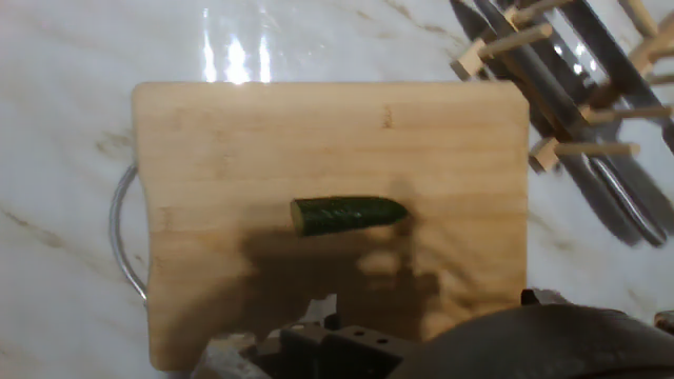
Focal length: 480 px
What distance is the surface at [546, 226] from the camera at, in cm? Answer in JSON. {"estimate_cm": 45.0}
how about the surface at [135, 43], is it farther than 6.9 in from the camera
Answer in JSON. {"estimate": true}
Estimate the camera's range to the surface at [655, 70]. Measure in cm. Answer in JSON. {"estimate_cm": 45.7}
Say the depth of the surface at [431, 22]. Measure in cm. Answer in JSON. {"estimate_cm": 42.1}
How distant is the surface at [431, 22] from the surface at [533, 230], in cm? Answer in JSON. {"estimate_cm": 21.2}
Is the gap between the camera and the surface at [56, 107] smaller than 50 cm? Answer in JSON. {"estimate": true}
